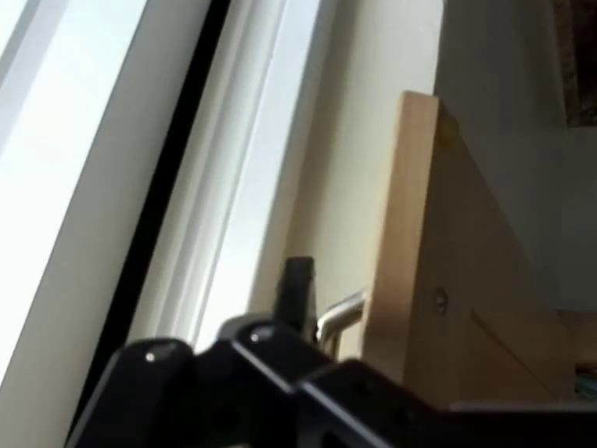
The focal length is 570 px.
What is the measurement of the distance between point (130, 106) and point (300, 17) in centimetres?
9.2

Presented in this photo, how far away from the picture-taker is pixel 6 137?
30.2 cm

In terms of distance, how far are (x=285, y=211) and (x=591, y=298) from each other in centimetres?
67.3

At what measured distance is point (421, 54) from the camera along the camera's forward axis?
9.90 inches

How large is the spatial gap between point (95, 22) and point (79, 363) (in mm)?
170

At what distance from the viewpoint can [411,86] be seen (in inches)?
9.76

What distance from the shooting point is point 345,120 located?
259mm

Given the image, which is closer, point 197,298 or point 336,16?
point 197,298

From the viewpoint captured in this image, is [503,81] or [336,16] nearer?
[336,16]

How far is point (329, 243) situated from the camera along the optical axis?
24.0 cm

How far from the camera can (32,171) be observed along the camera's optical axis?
0.916 ft

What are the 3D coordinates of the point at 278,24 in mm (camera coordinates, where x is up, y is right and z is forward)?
(99, -9, 290)

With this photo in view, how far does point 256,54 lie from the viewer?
0.290 meters

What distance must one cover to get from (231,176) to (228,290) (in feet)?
0.184

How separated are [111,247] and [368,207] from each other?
12.1 centimetres

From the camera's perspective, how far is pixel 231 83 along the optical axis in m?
0.292

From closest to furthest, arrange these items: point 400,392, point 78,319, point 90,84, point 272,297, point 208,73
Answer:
point 400,392, point 272,297, point 78,319, point 90,84, point 208,73

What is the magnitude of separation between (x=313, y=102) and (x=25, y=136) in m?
0.140

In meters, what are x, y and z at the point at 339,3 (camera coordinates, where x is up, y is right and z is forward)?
(0.110, 0.021, 0.288)

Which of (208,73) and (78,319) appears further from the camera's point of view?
(208,73)

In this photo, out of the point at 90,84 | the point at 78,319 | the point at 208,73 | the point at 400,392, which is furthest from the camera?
the point at 208,73

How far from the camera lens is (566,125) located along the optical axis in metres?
0.875

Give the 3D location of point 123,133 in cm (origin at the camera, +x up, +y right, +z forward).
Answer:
(4.2, -8.1, 28.2)
